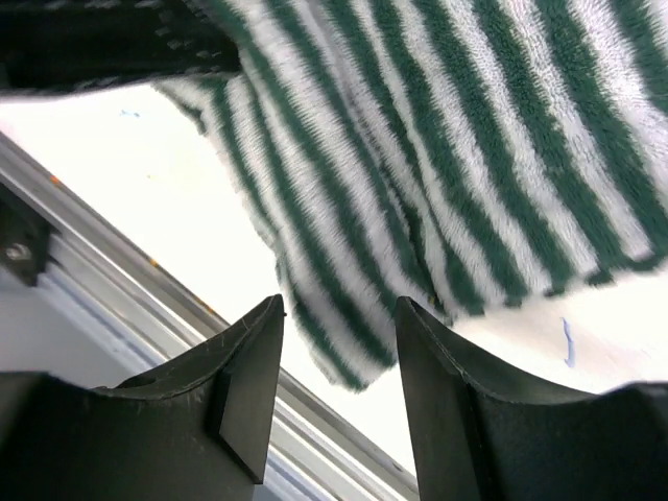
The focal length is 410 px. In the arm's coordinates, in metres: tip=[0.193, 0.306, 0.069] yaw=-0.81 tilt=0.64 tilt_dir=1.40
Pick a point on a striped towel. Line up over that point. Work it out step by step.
Striped towel: pixel (457, 156)
Spot straight below the gripper: (354, 289)
Offset right in the picture ~ 0.033 m
Offset up in the picture ~ 0.052 m
Picture right, in the arm's axes = (cos(yaw), sin(yaw)) = (cos(-0.81), sin(-0.81)) = (0.689, -0.724)
Picture up, in the arm's axes = (-sin(yaw), cos(yaw)) = (0.724, 0.689)
Move = offset right * picture right + offset up * picture up = 0.033 * (0.689, -0.724) + 0.052 * (0.724, 0.689) = (0.060, 0.012) m
New position = tip + move = (0.193, 0.306) + (0.060, 0.012) = (0.253, 0.318) m
Distance to move = sqrt(0.060**2 + 0.012**2) = 0.061 m
Lined up before the move (within 0.02 m)? 0.061 >= 0.02, so no
